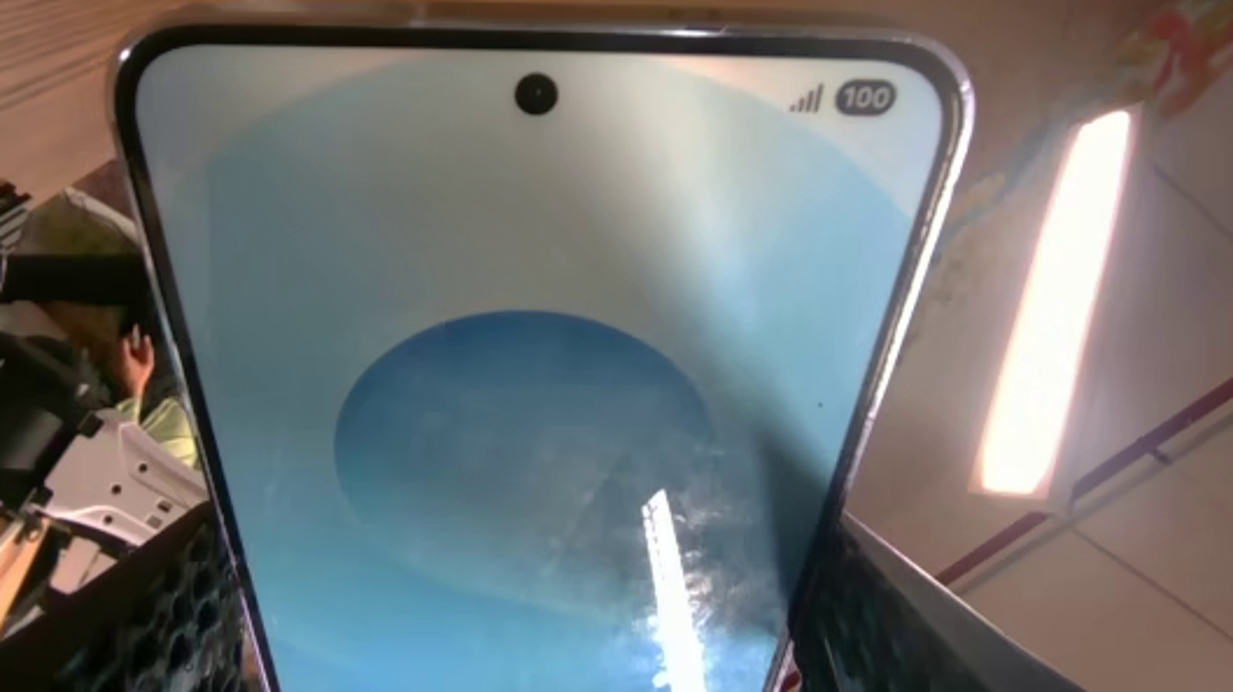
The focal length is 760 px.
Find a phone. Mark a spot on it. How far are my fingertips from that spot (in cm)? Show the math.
Where the fingertips would meet: pixel (513, 543), depth ≈ 9.5 cm
Phone: pixel (544, 238), depth ≈ 6.9 cm
Ahead = object depth - fingertip depth = 6.9 - 9.5 = -2.6 cm
Right of the fingertips ≈ 0.3 cm
Down from the fingertips ≈ -3.7 cm
Straight-line distance = √(ahead² + right² + down²) = √((-2.6)² + 0.3² + (-3.7)²) = 4.5 cm
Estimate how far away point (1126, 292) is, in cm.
217.2
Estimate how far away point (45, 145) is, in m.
0.586
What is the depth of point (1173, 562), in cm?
217.3
